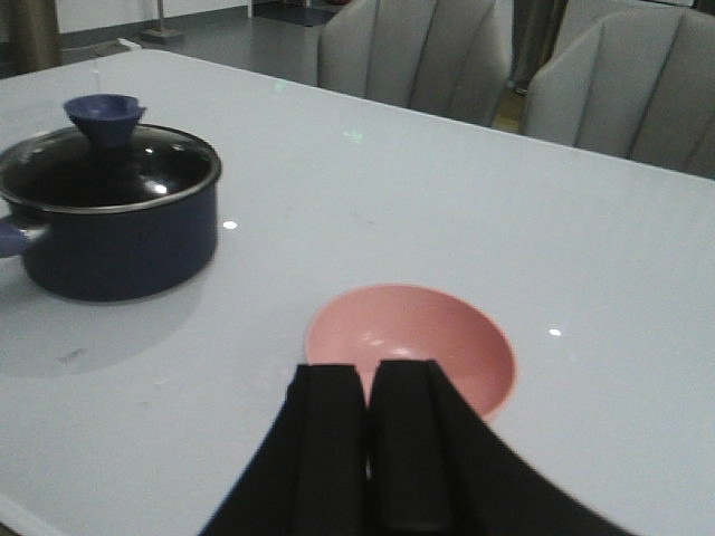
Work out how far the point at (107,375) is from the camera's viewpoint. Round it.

Around 38 cm

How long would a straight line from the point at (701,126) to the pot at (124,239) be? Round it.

Around 117 cm

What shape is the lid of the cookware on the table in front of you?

Round

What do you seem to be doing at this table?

Reaching for the pink bowl

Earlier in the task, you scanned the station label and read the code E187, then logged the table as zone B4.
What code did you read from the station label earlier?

The code on the station label was E187.

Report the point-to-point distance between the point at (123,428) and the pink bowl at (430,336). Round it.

Around 22 cm

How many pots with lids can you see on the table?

One

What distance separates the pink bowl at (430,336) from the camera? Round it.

Around 41 cm

